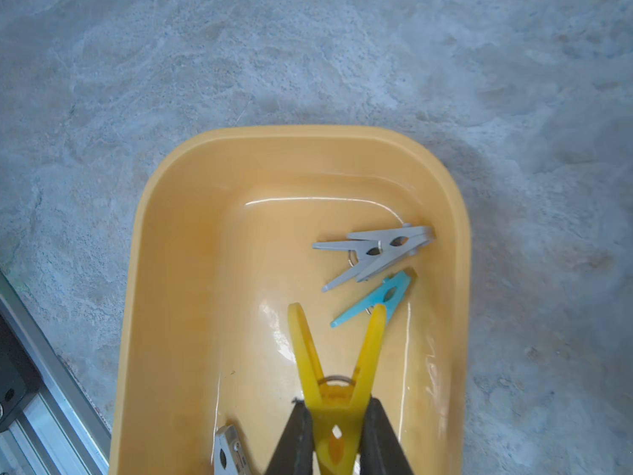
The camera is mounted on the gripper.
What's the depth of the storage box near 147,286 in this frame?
161 mm.

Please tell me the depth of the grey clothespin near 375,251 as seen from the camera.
176 mm.

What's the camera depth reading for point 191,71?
242 mm.

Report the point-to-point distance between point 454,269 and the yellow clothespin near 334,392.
67 mm.

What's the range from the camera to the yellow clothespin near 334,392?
92 mm.

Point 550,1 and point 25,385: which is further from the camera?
Point 25,385.

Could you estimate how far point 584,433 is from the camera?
149 mm.

